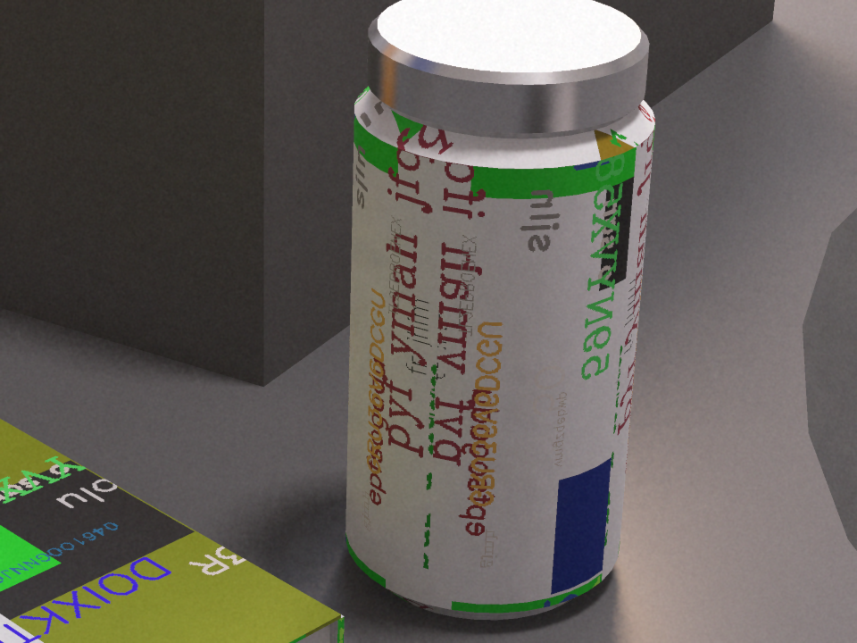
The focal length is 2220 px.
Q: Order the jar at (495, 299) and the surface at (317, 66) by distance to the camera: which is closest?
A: jar at (495, 299)
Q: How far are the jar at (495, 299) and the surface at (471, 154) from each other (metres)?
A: 0.034
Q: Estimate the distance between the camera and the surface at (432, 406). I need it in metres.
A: 0.503
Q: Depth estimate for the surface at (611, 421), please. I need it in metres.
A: 0.518
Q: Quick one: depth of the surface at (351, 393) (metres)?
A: 0.529
